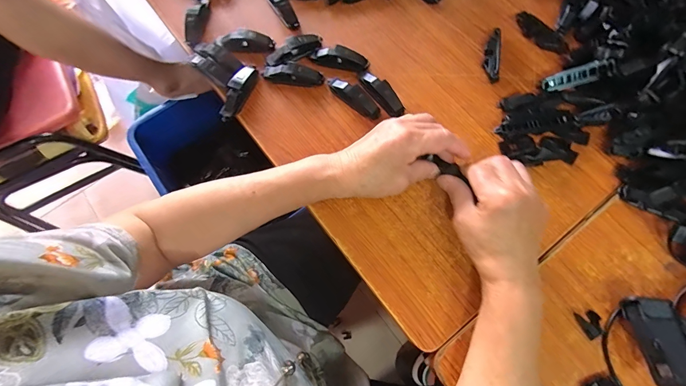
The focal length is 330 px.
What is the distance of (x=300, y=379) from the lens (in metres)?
0.29

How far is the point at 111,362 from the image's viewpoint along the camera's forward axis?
0.19 meters

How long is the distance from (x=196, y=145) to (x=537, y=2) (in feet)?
2.46

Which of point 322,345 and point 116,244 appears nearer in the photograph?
point 116,244

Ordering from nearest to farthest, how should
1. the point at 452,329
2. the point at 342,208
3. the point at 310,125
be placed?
the point at 452,329
the point at 342,208
the point at 310,125

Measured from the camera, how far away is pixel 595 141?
0.40 meters

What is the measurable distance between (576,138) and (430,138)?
0.21 m

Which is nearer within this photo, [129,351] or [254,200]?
[129,351]

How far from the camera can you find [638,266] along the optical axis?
0.35 metres

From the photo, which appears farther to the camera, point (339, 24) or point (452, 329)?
point (339, 24)

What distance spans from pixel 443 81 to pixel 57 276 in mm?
430

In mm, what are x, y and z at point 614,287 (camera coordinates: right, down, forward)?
(285, 99, 342)

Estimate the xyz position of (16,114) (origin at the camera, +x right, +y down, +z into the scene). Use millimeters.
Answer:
(-671, -162, 699)

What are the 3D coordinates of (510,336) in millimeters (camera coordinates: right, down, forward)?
(146, 125, 285)

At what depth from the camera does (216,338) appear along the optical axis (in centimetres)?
25.5

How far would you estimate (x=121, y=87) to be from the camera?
1.10 metres

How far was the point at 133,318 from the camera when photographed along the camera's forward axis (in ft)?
0.75

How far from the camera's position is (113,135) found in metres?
1.09

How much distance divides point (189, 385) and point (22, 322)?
95 mm

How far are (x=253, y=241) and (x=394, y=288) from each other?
0.709ft

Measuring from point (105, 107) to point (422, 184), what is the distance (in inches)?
45.85

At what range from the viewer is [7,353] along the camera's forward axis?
0.540 ft

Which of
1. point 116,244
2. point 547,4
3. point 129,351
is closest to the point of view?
point 129,351
